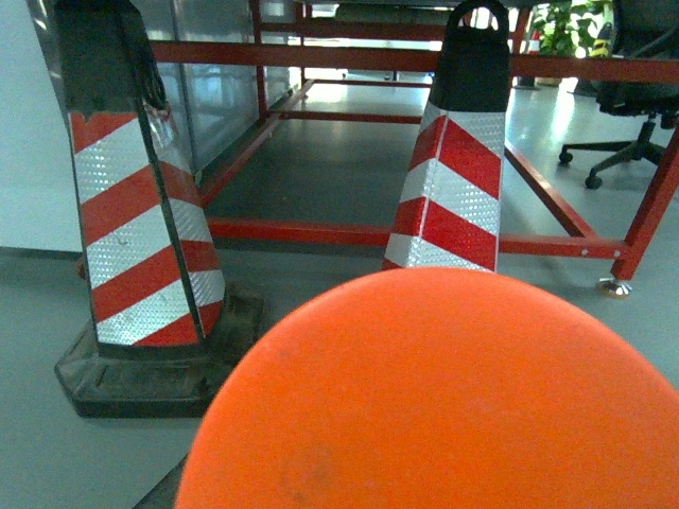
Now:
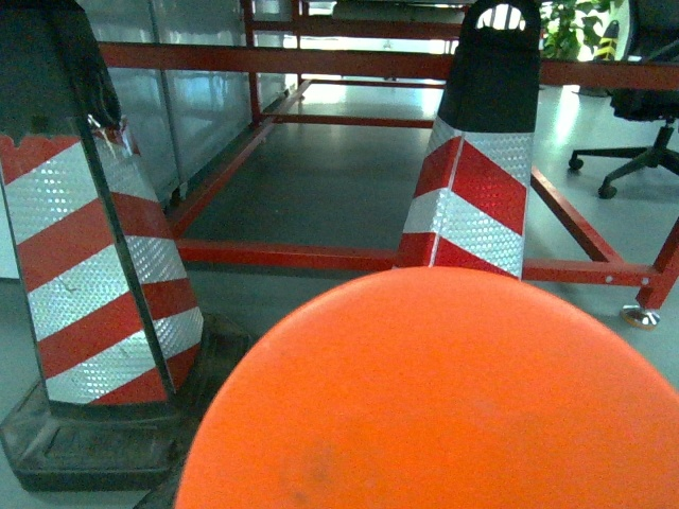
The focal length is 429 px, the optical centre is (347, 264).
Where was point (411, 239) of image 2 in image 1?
[405, 206]
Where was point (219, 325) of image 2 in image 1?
[236, 289]
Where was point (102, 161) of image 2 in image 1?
[153, 135]
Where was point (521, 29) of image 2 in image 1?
[494, 28]
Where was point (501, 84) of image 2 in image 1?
[477, 72]
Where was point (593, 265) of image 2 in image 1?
[570, 240]
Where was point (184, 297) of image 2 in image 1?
[211, 258]
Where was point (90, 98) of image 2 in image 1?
[146, 84]
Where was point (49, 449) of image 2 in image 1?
[99, 382]
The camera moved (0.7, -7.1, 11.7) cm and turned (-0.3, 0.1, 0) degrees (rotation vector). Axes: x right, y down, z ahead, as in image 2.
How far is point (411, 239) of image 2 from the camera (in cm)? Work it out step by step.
Same point in image 1: (405, 206)
Lens distortion: small
Without the rotation = (405, 206) rotated by (0.3, -0.1, 0) degrees = (404, 204)
Shift in y = 204 − 239 = -35 px
Pixels from centre = 204 − 264 = -60 px
Depth = (focal length × move down − pixels from centre × move ahead) / shift = (429 × (-7.1) − (-60) × 11.7) / (-35) = (-3045.9 − (-702)) / (-35) = -2343.9 / (-35) = 67.0 cm
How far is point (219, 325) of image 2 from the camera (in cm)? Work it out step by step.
Same point in image 1: (236, 289)
Lens distortion: small
Without the rotation = (236, 289) rotated by (0.3, -0.1, 0) degrees = (235, 287)
Shift in y = 287 − 325 = -38 px
Pixels from centre = 287 − 264 = 23 px
Depth = (focal length × move down − pixels from centre × move ahead) / shift = (429 × (-7.1) − 23 × 11.7) / (-38) = (-3045.9 − 269.1) / (-38) = -3315 / (-38) = 87.2 cm
